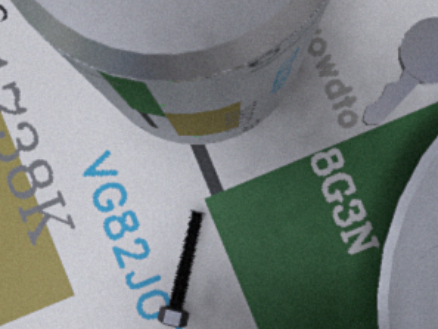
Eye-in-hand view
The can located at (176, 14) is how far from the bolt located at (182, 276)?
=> About 11.9 cm.
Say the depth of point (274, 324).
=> About 21.8 cm.
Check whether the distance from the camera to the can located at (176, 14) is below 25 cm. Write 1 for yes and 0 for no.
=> 1
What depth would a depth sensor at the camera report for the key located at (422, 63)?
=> About 22.2 cm.
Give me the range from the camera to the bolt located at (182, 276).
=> About 21.4 cm.
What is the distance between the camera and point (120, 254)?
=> About 22.2 cm.
